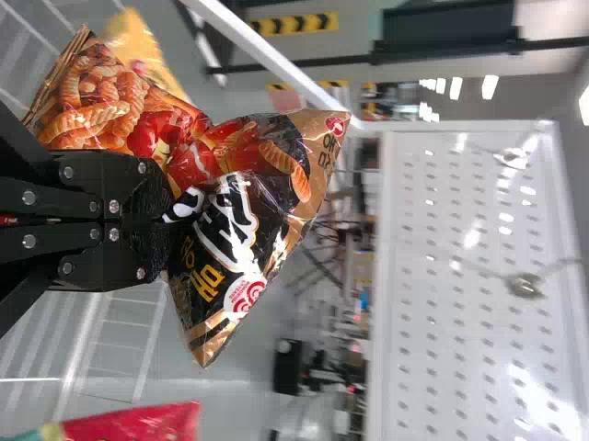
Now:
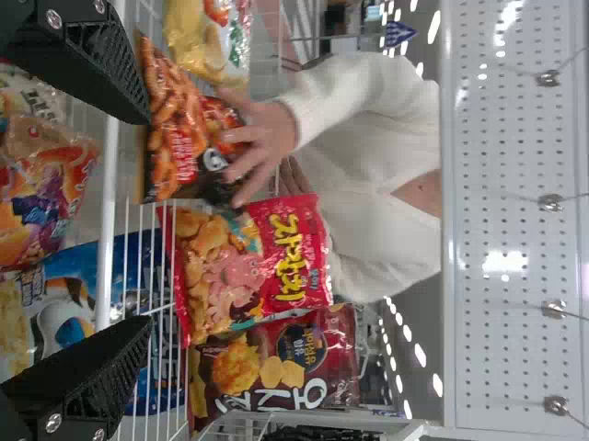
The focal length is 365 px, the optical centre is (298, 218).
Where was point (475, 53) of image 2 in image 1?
[421, 239]
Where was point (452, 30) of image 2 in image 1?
[392, 207]
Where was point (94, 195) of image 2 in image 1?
out of view
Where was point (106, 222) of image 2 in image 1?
out of view
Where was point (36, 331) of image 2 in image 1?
out of view
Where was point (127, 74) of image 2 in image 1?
moved
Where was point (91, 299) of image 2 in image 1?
out of view
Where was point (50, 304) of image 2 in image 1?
out of view
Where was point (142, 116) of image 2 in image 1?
moved
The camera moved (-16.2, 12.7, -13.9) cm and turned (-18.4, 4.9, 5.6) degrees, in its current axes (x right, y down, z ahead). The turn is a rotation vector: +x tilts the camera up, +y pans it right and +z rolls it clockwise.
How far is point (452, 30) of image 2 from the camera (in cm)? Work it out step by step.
Match in image 1: (392, 207)
Lens distortion: small
Corrected for the turn = (392, 207) rotated by (18.4, -4.9, -5.6) degrees = (357, 77)
Shift in x = 357 - 452 = -95 px
Pixels from centre = 357 - 298 = 59 px
Depth = (focal length · move right - pixels from centre · move ahead) / shift = (365 · (-16.2) - 59 · (-13.9)) / (-95) = (-5913 - (-820.1)) / (-95) = -5092.9 / (-95) = 53.6 cm
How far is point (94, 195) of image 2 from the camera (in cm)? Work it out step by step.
Match in image 1: out of view, so can't triangulate
Depth by eye ≈ 60.1 cm
